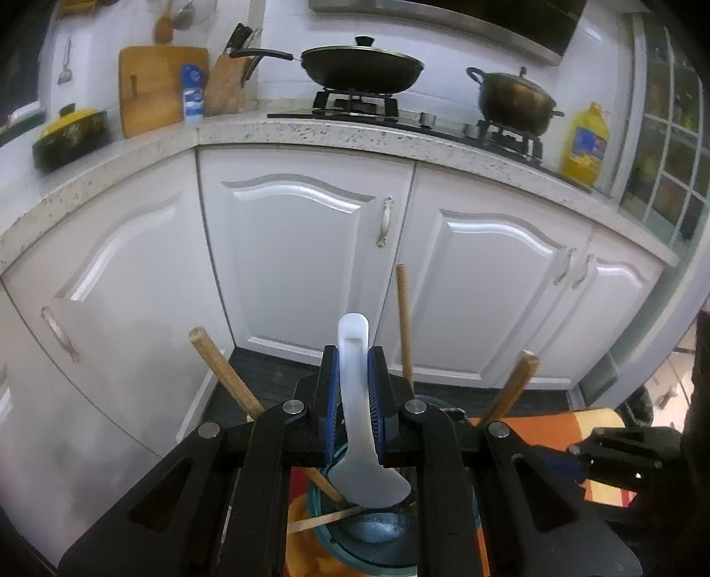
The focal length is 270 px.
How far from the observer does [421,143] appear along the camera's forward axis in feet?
1.293

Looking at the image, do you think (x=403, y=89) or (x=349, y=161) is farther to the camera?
(x=403, y=89)

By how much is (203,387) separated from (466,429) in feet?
2.587

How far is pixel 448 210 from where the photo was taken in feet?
1.593

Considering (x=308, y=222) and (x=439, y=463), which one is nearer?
(x=439, y=463)

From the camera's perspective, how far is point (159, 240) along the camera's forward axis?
0.429 meters

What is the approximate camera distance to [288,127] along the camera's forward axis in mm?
404

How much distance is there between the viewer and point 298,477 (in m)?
0.230

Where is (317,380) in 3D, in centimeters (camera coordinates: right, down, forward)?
(-1.2, 3.3, 9.6)

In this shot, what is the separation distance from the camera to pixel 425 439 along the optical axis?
0.215 ft

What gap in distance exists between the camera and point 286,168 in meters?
0.474

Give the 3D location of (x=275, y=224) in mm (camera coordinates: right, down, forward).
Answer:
(-162, -141, 558)

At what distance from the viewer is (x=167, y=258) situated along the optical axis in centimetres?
46.6

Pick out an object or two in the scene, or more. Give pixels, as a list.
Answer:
- wooden handles [224, 371]

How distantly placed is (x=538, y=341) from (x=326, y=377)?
81.2 centimetres

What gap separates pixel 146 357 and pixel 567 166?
1.433 metres

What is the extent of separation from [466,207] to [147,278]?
0.623m

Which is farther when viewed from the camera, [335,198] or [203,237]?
[203,237]
